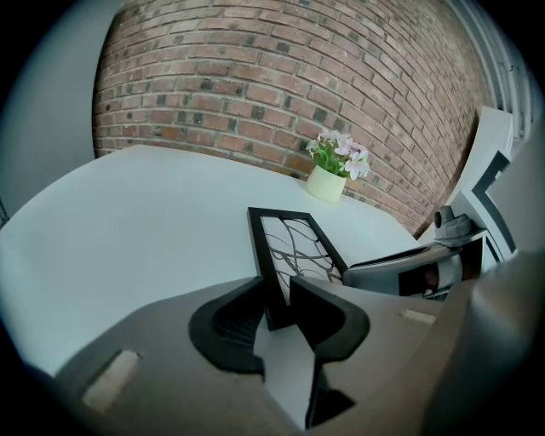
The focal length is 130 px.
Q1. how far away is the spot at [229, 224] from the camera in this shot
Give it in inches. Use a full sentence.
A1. The distance from the camera to the spot at [229, 224] is 6.6 in.

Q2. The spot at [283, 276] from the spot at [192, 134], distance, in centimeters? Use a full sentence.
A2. distance from the spot at [283, 276] to the spot at [192, 134] is roughly 49.4 cm

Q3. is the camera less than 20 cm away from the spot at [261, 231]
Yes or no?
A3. yes

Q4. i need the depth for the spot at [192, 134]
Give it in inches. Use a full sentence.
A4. The spot at [192, 134] is at a depth of 13.8 in.

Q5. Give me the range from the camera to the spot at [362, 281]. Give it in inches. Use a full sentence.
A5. Seen from the camera, the spot at [362, 281] lies at a depth of 3.8 in.

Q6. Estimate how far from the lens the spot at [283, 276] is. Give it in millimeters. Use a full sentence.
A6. From the lens, the spot at [283, 276] is about 126 mm away.

